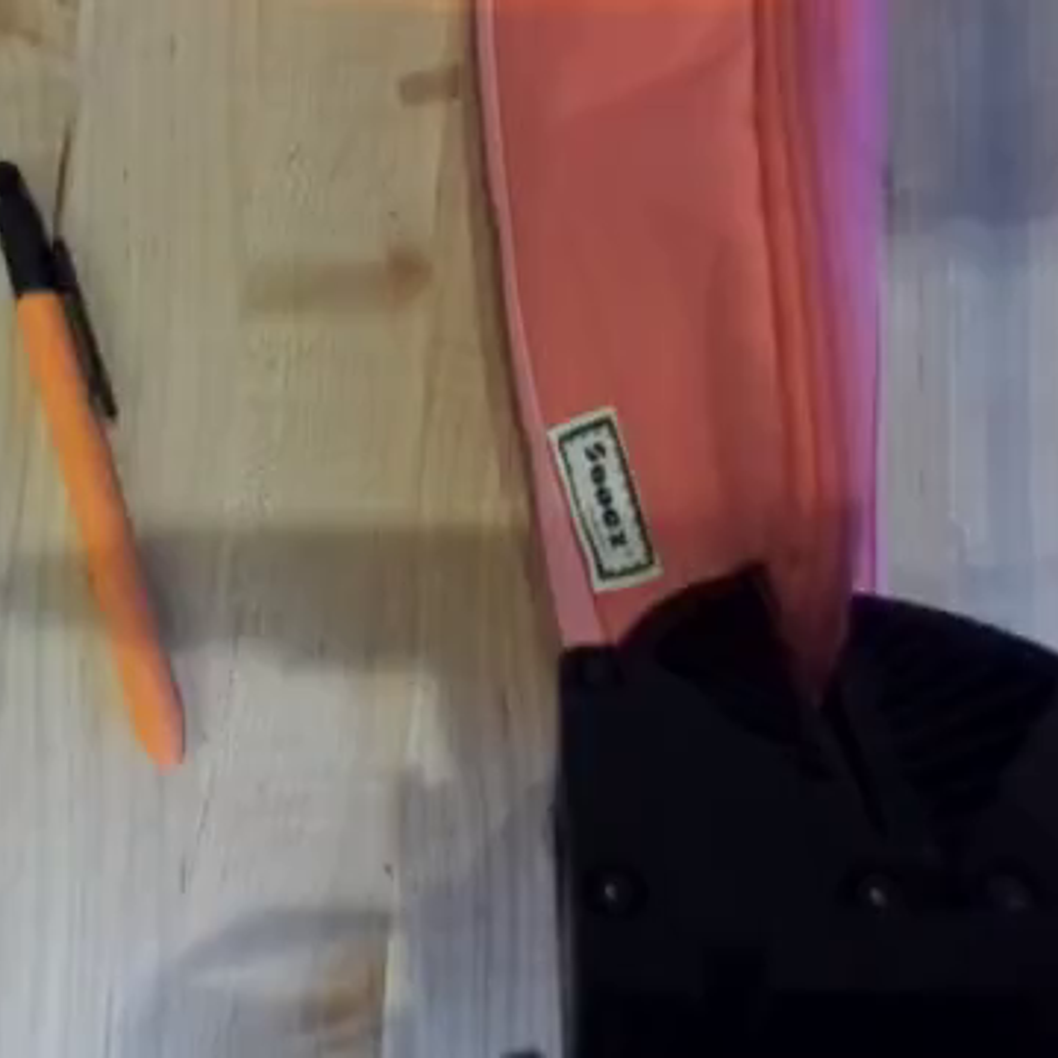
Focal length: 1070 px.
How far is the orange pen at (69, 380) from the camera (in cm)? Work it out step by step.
Real size ≈ 14.6 cm
Opposite edges: (7, 162), (178, 761)
Size in the image = sqrt((178 - 7)^2 + (761 - 162)^2) = 623 px
Depth = focal length * real size / size in the image = 1070 * 14.6 / 623 = 25.1 cm
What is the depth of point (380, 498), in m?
0.260
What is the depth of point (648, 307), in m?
0.198
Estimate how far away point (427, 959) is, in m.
0.248
